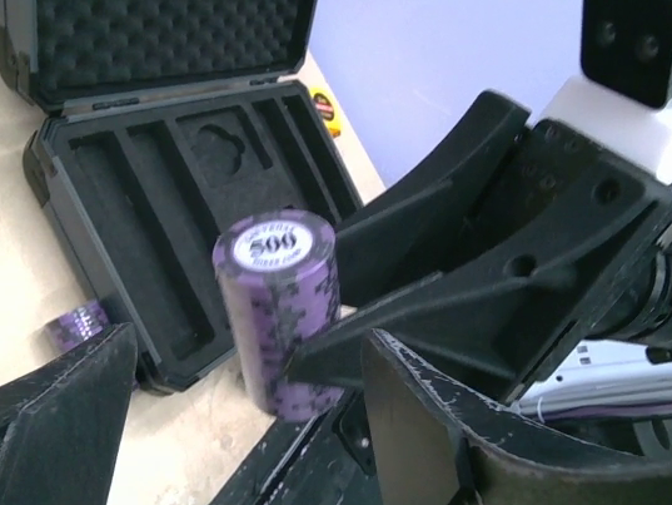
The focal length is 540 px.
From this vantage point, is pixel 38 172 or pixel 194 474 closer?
pixel 38 172

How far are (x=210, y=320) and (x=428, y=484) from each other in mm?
332

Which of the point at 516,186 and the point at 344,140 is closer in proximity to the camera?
the point at 516,186

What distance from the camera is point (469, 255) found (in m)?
0.231

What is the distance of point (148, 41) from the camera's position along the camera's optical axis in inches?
16.57

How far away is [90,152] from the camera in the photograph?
1.265ft

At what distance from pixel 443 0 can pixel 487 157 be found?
0.548 m

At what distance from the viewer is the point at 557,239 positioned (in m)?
0.176

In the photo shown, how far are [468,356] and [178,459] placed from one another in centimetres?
29.5

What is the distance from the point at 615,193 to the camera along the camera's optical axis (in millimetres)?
176

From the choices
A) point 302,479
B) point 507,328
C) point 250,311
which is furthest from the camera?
point 302,479

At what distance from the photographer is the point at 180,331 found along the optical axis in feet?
1.327

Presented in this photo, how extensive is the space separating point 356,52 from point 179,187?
16.61 inches

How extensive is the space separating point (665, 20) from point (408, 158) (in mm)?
621

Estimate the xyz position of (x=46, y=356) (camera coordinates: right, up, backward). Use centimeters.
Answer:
(-19.7, -7.1, -34.8)

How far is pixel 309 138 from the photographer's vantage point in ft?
1.989

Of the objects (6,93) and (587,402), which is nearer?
(6,93)

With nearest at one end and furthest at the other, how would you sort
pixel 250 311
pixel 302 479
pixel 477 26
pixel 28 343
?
pixel 250 311 < pixel 28 343 < pixel 302 479 < pixel 477 26

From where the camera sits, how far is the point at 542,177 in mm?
212

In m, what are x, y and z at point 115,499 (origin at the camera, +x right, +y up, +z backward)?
(-0.152, -0.171, -0.358)

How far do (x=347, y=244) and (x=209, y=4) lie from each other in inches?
13.96

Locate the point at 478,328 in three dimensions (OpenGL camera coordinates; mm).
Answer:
(49, -27, -195)

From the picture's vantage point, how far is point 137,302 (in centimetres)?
35.6
